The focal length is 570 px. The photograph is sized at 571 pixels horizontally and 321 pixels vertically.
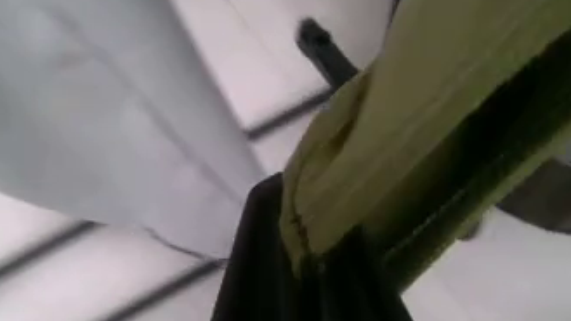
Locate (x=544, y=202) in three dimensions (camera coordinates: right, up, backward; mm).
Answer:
(302, -50, -681)

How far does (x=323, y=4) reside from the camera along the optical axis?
0.94 meters

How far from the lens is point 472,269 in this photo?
0.73 meters

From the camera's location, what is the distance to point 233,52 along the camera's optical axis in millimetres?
898

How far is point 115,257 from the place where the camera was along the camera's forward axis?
742mm

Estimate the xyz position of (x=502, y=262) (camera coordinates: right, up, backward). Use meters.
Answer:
(0.275, -0.132, -0.731)

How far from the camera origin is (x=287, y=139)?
817 mm

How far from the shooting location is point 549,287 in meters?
0.71

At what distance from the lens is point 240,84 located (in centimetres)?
87.0

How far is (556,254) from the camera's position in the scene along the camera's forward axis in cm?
73.4

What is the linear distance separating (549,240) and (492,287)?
0.10 m

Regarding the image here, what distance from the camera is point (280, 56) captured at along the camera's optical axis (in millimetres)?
892

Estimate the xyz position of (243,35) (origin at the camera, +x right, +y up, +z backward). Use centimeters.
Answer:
(-6.9, 19.8, -91.4)

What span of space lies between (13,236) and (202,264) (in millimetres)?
276
